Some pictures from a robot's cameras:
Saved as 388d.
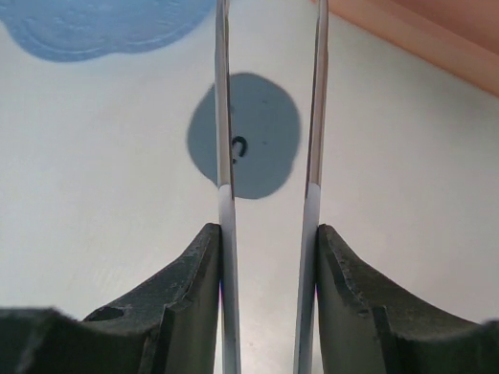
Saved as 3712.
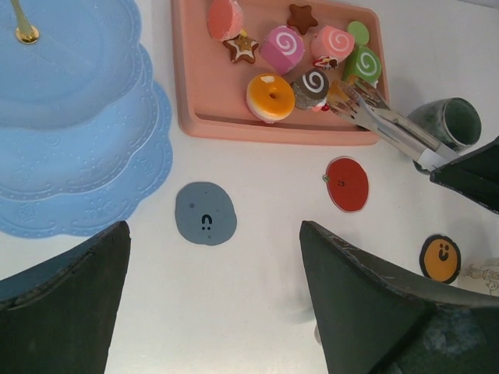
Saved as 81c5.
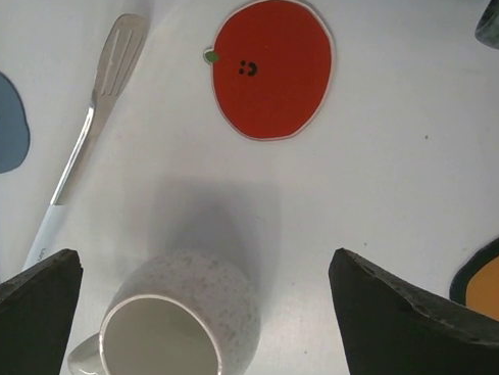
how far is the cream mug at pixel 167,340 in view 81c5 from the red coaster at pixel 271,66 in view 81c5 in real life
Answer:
About 20.0 cm
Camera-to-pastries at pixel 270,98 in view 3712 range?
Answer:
About 46.0 cm
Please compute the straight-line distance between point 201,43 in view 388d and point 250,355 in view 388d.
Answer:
About 23.4 cm
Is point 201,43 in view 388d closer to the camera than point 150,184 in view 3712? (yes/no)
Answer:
Yes
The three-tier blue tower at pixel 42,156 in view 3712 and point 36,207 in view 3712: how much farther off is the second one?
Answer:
About 7.1 cm
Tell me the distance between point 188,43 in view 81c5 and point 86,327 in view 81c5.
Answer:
About 24.2 cm
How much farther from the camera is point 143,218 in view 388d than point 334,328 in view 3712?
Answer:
21.1 cm
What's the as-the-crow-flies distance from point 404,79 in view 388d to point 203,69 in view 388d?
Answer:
About 14.4 cm
